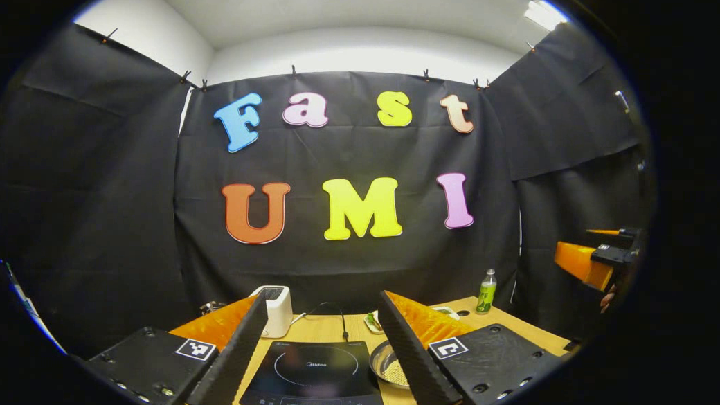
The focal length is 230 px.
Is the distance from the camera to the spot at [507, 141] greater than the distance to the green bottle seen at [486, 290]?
yes
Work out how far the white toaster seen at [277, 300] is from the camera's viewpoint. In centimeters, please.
58
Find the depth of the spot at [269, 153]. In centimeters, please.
92
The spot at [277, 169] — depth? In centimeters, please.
92
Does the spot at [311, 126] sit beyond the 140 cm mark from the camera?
no
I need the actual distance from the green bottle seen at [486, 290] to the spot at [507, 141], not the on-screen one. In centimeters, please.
96
